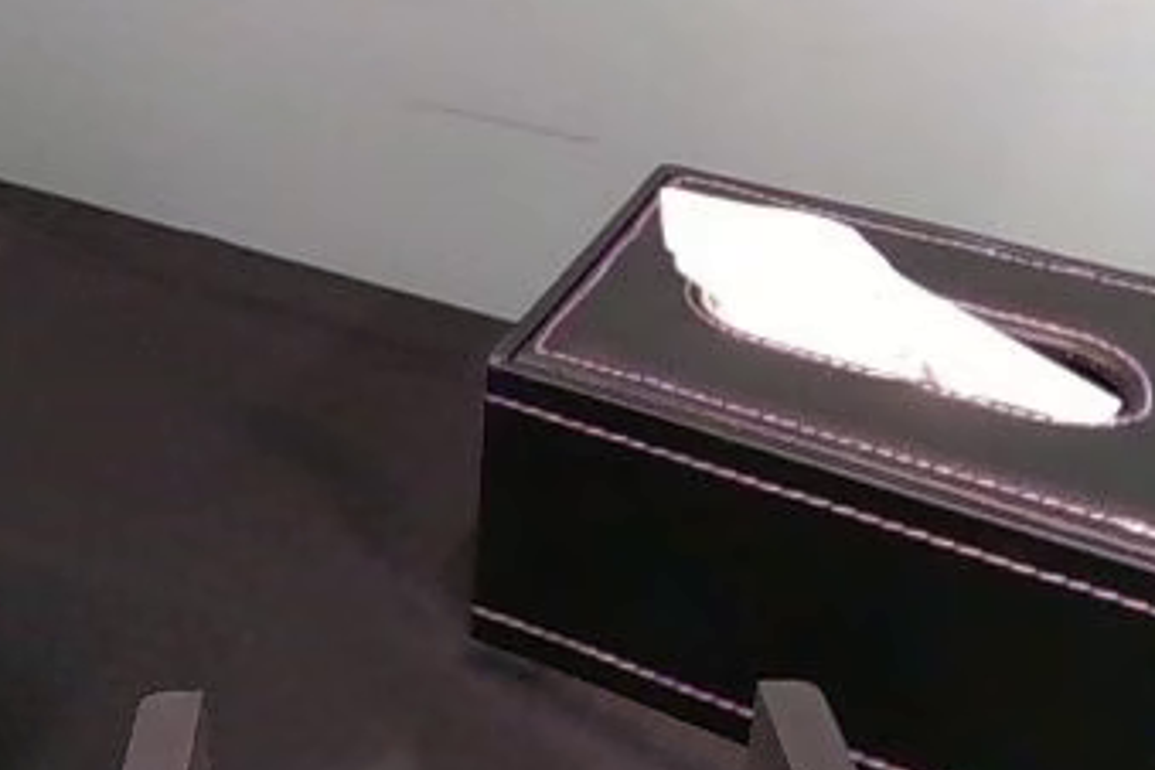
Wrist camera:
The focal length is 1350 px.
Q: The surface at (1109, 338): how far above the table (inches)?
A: Its height is 3.7 inches.
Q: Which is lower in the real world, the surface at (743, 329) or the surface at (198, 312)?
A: It's the surface at (198, 312).
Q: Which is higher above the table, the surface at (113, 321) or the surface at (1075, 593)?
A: The surface at (1075, 593) is higher.
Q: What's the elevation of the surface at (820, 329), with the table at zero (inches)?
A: Its height is 3.9 inches.
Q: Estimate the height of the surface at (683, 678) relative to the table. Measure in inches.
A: Its height is 0.6 inches.
